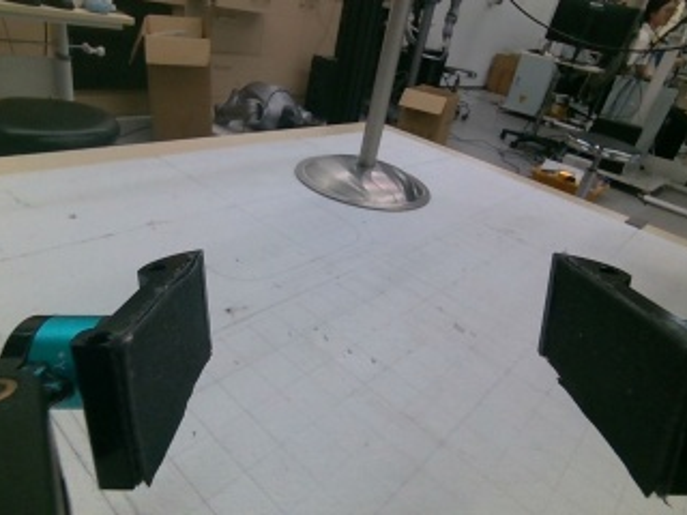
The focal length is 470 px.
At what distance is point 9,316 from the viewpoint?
23.5cm

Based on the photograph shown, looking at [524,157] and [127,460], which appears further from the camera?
[524,157]

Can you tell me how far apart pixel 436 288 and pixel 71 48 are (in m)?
2.284

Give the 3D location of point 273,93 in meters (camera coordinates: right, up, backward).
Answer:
(-0.381, 0.894, -2.524)

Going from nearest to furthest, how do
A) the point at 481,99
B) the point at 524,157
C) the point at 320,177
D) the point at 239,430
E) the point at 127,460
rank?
the point at 127,460 → the point at 239,430 → the point at 320,177 → the point at 524,157 → the point at 481,99

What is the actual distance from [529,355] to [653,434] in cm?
23.4

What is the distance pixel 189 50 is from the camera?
6.570 feet

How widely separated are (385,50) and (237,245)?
247 millimetres

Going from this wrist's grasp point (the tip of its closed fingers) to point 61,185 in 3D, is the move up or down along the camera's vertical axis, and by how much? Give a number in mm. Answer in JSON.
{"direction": "up", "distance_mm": 66}

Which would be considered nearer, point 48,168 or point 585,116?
point 48,168

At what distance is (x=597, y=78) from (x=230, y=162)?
12.239ft

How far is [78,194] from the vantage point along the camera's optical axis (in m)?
0.363

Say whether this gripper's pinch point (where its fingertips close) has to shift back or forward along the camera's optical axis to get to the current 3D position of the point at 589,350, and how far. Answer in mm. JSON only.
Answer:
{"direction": "back", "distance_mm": 24}

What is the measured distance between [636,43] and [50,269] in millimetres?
3922

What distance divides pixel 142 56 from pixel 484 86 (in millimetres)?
3238

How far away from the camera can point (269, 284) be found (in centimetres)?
30.6

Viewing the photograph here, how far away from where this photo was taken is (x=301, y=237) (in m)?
0.373

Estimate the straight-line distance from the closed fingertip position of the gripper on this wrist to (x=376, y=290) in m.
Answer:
0.212

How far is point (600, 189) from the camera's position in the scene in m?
2.770

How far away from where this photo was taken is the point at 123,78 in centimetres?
225.2

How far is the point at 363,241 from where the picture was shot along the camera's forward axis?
38.6 cm

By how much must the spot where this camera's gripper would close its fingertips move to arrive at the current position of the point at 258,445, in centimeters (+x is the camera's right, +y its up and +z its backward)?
(-4.3, -7.3, -8.5)

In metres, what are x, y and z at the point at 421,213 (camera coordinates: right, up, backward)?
(0.077, 0.043, -0.463)

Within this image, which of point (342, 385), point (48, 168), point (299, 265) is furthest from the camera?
point (48, 168)

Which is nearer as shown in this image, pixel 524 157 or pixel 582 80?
pixel 524 157

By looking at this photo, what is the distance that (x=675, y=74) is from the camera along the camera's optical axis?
3.258m

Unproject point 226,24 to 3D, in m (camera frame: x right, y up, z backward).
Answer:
(-0.660, 1.312, -2.595)
